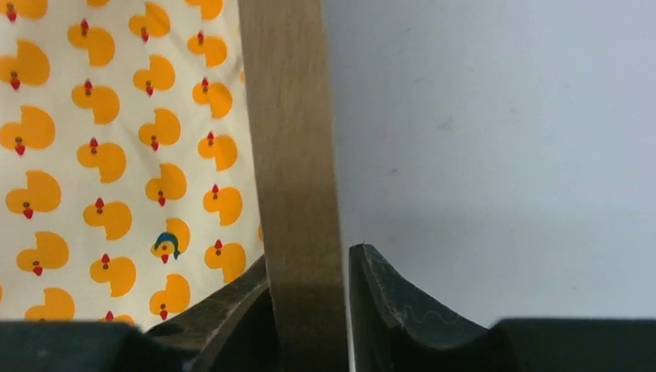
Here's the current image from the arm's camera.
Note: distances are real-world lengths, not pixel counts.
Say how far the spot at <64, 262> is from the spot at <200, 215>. Roughly 5.1 centimeters.
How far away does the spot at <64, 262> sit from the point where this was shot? Maybe 15.3 centimeters.
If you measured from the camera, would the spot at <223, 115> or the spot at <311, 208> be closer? Closer: the spot at <311, 208>
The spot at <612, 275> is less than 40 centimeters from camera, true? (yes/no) yes
